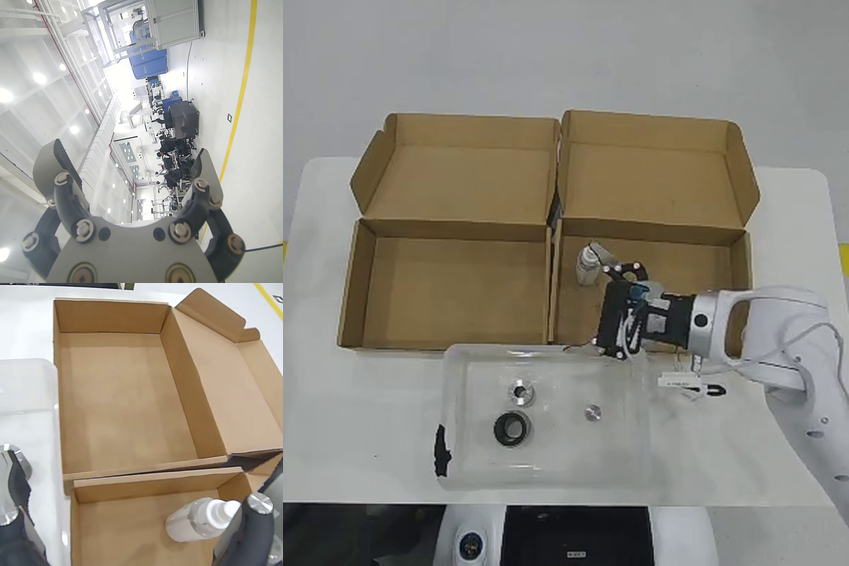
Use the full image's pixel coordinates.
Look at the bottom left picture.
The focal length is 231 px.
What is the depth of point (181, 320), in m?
0.429
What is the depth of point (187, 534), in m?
0.249
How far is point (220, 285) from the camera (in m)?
1.886
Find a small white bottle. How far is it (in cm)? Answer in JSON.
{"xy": [198, 522], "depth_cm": 22.1}
